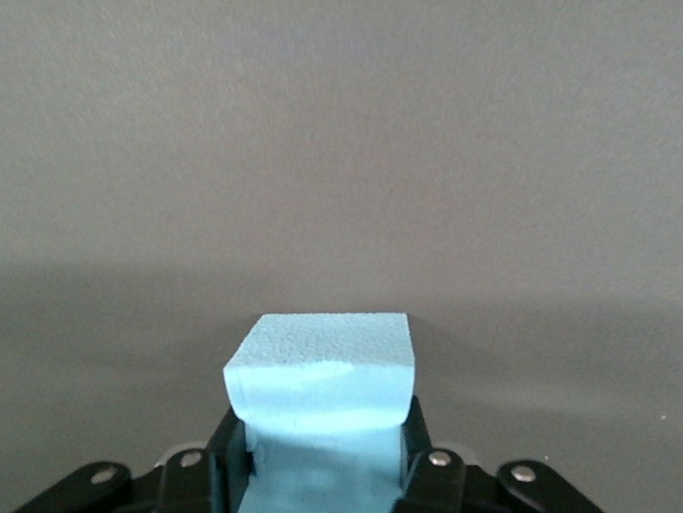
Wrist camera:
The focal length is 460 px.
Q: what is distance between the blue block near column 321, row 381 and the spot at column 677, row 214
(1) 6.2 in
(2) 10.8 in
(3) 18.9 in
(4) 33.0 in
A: 1
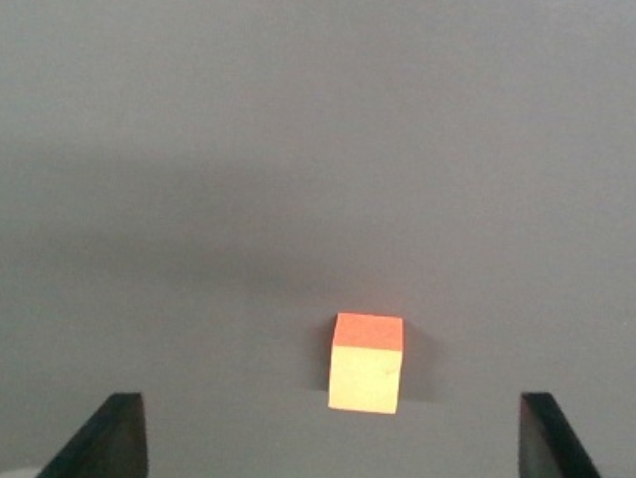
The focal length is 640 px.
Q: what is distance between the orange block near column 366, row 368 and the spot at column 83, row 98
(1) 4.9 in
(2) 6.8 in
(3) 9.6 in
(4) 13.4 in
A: 4
